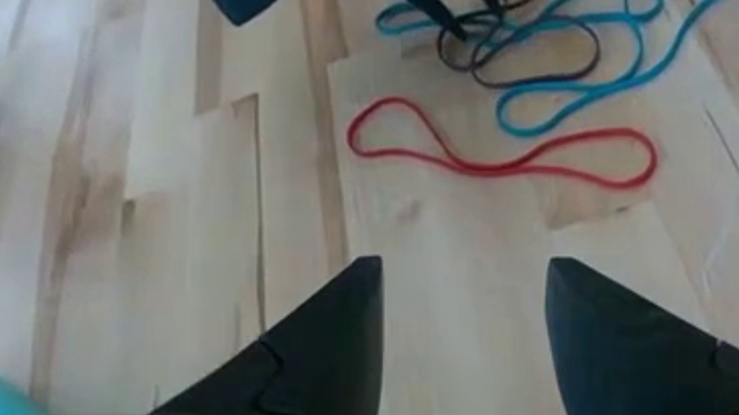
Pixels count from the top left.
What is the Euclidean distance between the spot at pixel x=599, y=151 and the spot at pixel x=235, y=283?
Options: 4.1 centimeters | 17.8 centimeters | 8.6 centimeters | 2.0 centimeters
17.8 centimeters
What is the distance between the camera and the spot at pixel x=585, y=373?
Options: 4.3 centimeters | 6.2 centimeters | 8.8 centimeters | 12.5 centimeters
8.8 centimeters
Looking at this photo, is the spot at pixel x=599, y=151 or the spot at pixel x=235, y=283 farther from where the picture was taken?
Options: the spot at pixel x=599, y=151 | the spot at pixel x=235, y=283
the spot at pixel x=235, y=283
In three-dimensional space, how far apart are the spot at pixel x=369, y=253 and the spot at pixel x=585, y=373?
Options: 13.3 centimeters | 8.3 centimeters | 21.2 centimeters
21.2 centimeters
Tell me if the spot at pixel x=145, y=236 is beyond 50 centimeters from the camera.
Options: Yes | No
No
